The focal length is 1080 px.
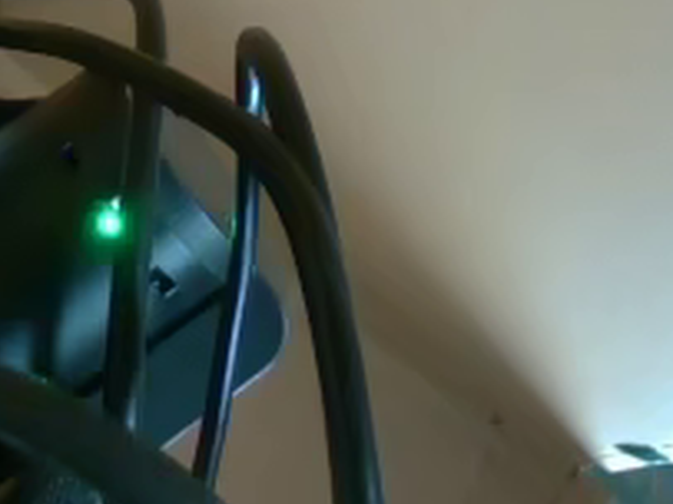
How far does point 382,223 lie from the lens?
0.884 meters

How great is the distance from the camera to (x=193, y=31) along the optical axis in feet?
2.592

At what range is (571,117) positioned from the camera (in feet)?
2.088

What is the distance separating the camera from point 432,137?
0.736 metres

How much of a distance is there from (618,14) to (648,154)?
11.1 centimetres

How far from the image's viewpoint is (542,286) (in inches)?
32.92

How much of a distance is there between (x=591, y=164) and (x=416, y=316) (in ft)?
1.215

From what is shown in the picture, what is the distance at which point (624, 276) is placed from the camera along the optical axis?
756mm

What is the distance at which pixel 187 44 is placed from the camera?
81.2 cm

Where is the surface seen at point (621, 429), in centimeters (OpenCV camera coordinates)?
(26.4, 16.4, 99.1)

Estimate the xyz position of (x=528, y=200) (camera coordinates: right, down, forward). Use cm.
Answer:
(13.3, -3.5, 73.7)

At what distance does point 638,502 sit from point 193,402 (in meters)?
2.852

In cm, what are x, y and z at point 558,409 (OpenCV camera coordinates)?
(21.4, 15.1, 103.1)

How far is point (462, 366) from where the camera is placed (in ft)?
3.452

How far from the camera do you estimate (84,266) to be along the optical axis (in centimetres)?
20.3

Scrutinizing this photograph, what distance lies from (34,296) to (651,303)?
63.2cm
